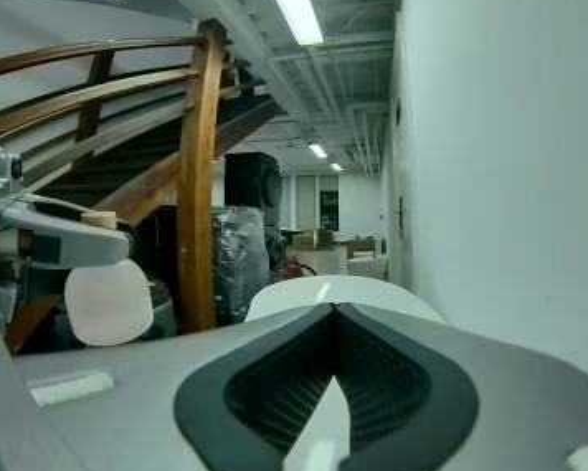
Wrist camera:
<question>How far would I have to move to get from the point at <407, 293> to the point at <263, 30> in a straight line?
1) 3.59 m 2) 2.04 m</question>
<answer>2</answer>
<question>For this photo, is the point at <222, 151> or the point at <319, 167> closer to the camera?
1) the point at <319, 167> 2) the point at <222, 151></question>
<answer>2</answer>
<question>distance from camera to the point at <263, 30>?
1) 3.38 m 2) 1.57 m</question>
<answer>2</answer>
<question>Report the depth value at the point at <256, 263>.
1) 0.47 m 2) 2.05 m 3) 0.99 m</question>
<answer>2</answer>
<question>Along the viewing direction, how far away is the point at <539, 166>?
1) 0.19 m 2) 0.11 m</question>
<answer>1</answer>
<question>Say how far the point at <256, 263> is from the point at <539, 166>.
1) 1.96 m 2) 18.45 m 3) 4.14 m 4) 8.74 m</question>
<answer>1</answer>
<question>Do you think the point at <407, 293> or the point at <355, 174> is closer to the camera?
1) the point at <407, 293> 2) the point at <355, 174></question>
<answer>1</answer>
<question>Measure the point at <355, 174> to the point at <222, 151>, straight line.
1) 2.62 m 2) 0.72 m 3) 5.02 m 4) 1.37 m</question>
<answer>1</answer>
